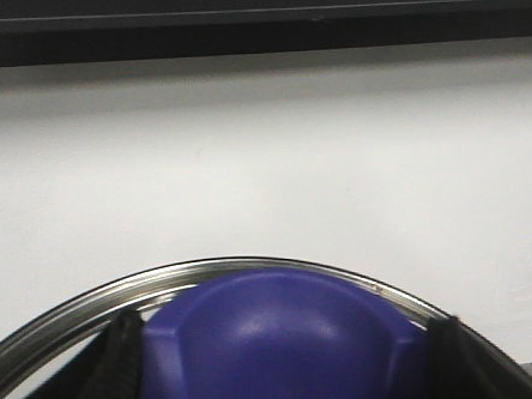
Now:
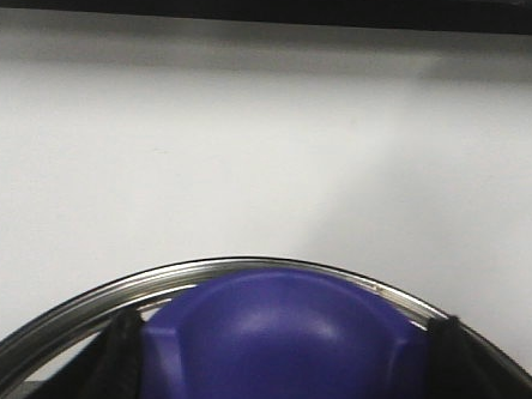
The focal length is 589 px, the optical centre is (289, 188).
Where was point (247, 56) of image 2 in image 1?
[69, 99]
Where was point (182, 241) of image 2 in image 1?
[35, 302]
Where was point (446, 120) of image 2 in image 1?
[290, 139]
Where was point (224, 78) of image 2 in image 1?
[48, 124]
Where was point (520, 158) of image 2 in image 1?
[370, 167]
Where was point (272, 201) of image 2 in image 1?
[127, 245]
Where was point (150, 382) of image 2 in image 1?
on the gripper
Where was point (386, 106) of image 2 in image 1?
[227, 132]
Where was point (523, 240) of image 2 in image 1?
[389, 246]
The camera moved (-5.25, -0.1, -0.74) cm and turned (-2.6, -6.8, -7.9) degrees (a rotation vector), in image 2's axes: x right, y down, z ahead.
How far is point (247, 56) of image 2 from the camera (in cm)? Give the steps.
Same point in image 1: (69, 99)
Lens distortion: small
Corrected for the turn = (69, 99) rotated by (2.6, 6.8, 7.9) degrees = (159, 51)
Disparity in x = 159 − 247 = -88 px
Pixels from centre = 159 − 289 = -130 px
Depth = (focal length × move right − pixels from centre × move ahead) ÷ disparity = (589 × (-5.25) − (-130) × (-0.74)) ÷ (-88) = (-3092.25 − 96.2) ÷ (-88) = -3188.45 ÷ (-88) = 36.2 cm
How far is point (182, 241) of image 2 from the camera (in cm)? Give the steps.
Same point in image 1: (35, 302)
Lens distortion: small
Corrected for the turn = (35, 302) rotated by (2.6, 6.8, 7.9) degrees = (105, 241)
Disparity in x = 105 − 182 = -77 px
Pixels from centre = 105 − 289 = -184 px
Depth = (focal length × move right − pixels from centre × move ahead) ÷ disparity = (589 × (-5.25) − (-184) × (-0.74)) ÷ (-77) = (-3092.25 − 136.16) ÷ (-77) = -3228.41 ÷ (-77) = 41.9 cm
